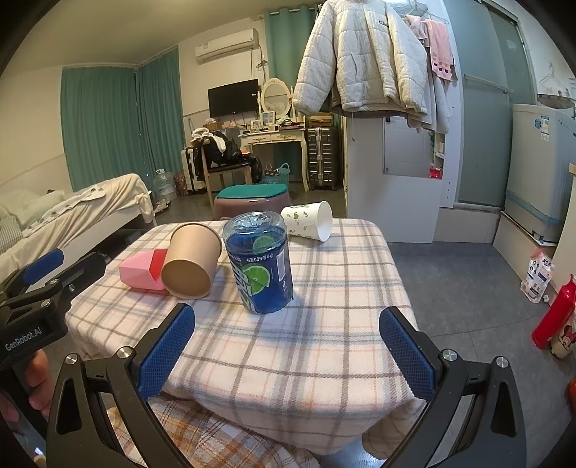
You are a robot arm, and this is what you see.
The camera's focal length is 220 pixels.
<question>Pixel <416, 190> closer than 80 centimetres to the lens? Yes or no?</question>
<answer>No.</answer>
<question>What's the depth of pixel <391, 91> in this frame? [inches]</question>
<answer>Roughly 29.2 inches.</answer>
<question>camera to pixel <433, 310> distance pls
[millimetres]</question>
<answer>Pixel <433, 310> sits about 815 millimetres away.</answer>
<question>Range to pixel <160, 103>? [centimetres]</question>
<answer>Around 266.1 centimetres.</answer>
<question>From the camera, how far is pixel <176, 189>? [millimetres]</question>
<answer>Roughly 2863 millimetres.</answer>
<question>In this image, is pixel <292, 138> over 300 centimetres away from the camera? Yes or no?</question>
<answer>No.</answer>
